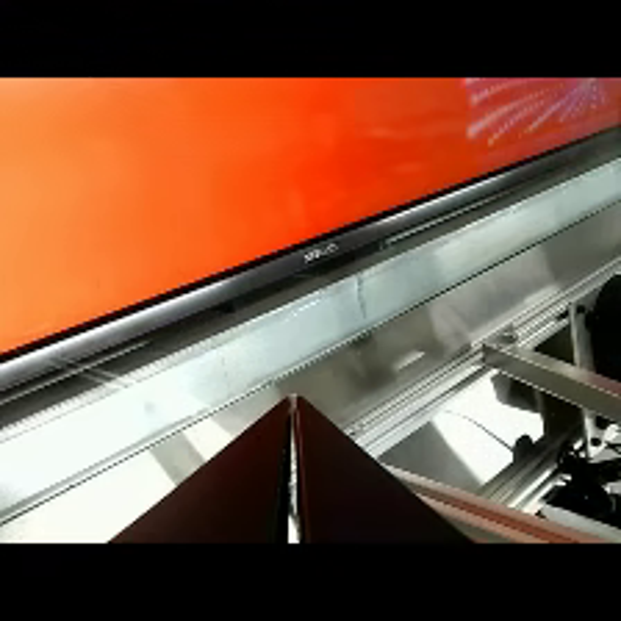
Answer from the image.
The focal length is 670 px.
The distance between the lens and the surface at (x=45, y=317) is 30 cm.
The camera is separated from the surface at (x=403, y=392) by 47 cm.
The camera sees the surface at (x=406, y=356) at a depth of 47 cm.
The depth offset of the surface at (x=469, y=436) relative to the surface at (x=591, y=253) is -11 cm.
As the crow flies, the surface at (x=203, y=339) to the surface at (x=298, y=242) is 8 cm.
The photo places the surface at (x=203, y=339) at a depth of 36 cm.
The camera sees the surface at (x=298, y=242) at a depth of 40 cm.
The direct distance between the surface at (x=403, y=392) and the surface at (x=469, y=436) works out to 9 cm.
